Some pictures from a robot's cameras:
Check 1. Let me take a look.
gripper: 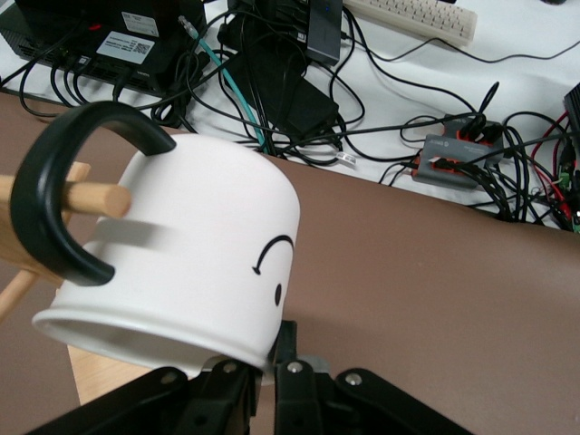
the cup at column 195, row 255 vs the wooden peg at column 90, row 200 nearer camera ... The wooden peg.
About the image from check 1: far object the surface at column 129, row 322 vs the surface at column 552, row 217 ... The surface at column 552, row 217.
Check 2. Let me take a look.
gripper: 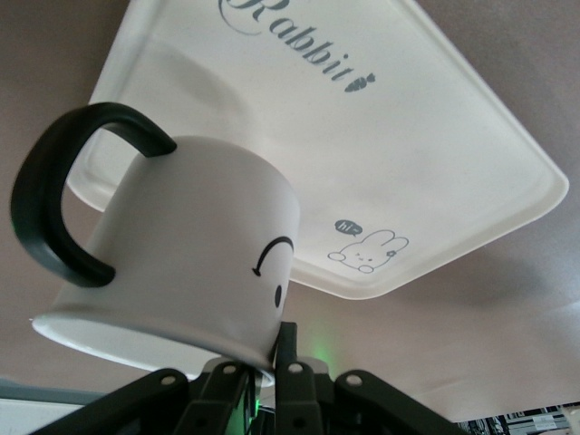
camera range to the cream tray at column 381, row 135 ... 21.7 cm.
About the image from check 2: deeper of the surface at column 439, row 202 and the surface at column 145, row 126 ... The surface at column 439, row 202.
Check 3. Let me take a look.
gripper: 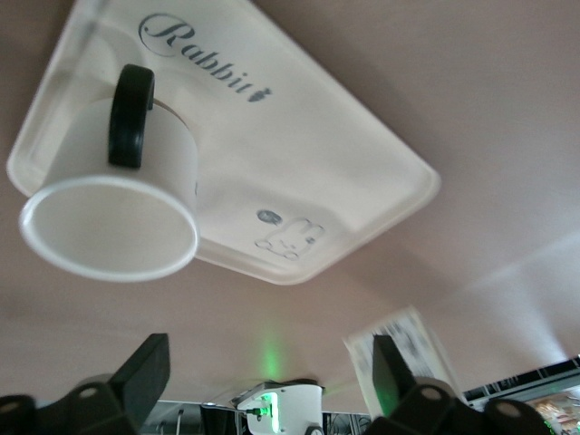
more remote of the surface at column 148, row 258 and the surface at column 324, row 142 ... The surface at column 324, row 142.
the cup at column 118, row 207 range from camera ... 24.2 cm.
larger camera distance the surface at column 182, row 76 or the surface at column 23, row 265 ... The surface at column 23, row 265.
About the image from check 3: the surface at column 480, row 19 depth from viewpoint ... 22.3 cm.
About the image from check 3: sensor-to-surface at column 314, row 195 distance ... 32.1 cm.
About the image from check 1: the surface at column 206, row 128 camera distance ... 54.2 cm.
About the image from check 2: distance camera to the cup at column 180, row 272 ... 11.2 cm.
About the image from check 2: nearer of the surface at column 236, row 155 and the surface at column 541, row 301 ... The surface at column 236, row 155.
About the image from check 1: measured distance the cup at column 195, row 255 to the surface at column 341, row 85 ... 56.1 cm.
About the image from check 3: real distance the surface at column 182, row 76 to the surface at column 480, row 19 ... 19.4 cm.
